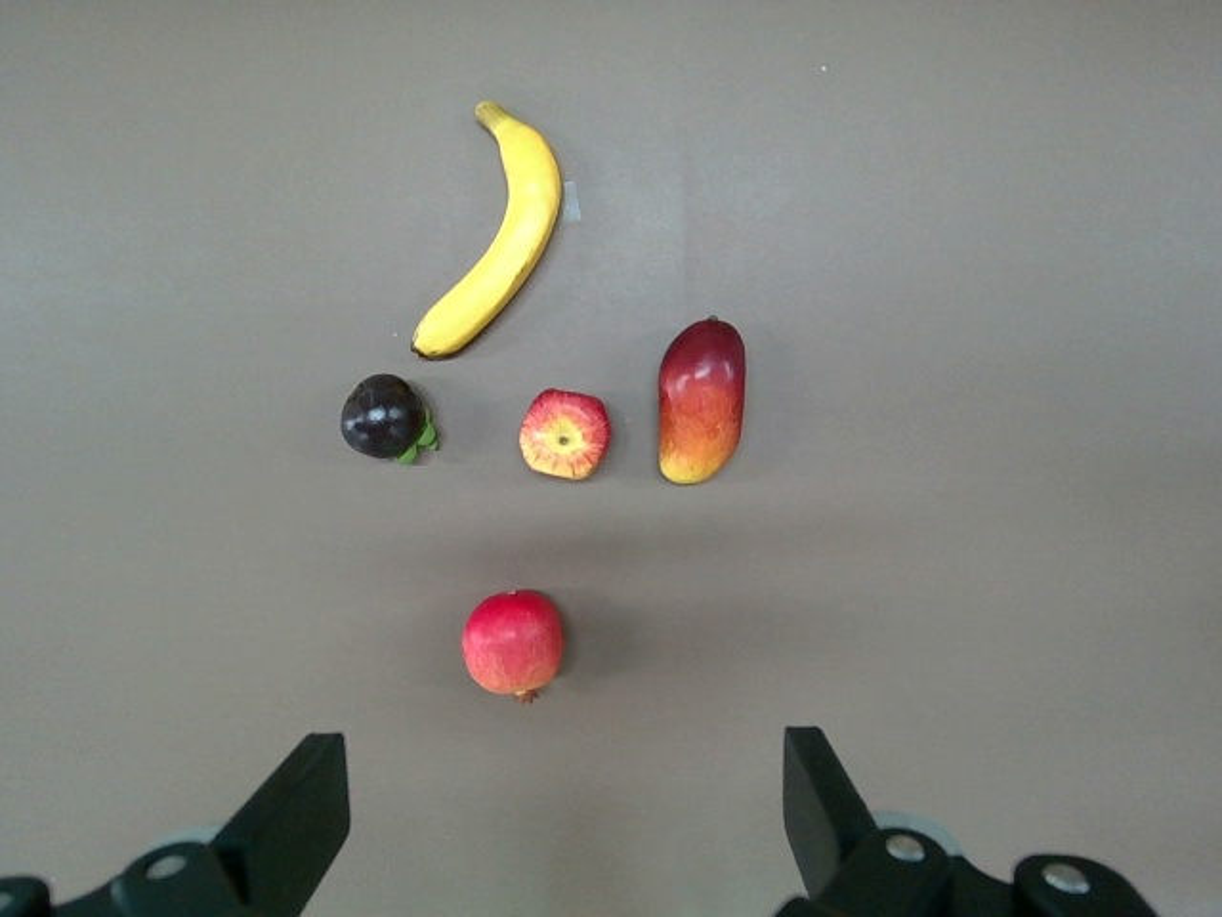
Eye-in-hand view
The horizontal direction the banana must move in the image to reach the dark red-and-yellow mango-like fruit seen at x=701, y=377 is right.
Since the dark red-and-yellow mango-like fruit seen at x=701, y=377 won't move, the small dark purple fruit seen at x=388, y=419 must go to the right in the image to meet it.
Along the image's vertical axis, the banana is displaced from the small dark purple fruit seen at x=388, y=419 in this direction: up.
